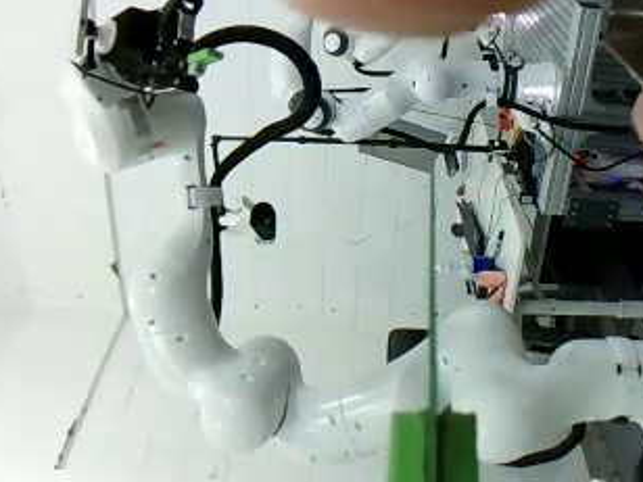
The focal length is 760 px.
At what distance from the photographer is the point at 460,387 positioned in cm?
89.8

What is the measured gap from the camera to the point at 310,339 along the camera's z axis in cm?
384.7

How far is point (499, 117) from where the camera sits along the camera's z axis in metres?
2.267

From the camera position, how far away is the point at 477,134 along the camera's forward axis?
2.590 metres

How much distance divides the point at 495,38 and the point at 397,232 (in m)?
1.364

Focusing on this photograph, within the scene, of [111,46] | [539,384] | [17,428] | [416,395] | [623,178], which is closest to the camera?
[111,46]

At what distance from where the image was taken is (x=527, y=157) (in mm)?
2050

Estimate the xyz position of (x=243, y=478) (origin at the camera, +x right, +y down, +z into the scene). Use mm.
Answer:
(-352, 1013, 3097)

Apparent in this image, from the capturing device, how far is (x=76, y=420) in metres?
3.319

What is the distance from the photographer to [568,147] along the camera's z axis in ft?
6.023

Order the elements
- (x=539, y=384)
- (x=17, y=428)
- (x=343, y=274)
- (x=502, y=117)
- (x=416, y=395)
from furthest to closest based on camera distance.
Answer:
(x=343, y=274), (x=17, y=428), (x=502, y=117), (x=416, y=395), (x=539, y=384)

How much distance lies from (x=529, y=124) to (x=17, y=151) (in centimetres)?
261.7

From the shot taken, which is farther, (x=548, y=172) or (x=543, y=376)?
(x=548, y=172)

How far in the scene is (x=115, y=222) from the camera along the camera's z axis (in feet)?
12.323

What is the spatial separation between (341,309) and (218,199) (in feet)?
9.388

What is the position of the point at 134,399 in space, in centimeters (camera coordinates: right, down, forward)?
(-90.7, 75.0, 347.1)

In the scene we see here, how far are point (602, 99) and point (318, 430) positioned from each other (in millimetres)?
1294

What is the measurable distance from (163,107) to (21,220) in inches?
123.08

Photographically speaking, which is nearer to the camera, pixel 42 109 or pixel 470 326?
pixel 470 326

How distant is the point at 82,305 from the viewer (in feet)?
13.110

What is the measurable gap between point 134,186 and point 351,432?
9.483ft

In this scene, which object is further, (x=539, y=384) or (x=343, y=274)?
(x=343, y=274)

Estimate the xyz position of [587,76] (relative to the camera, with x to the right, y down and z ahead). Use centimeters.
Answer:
(65.3, -41.4, 174.4)
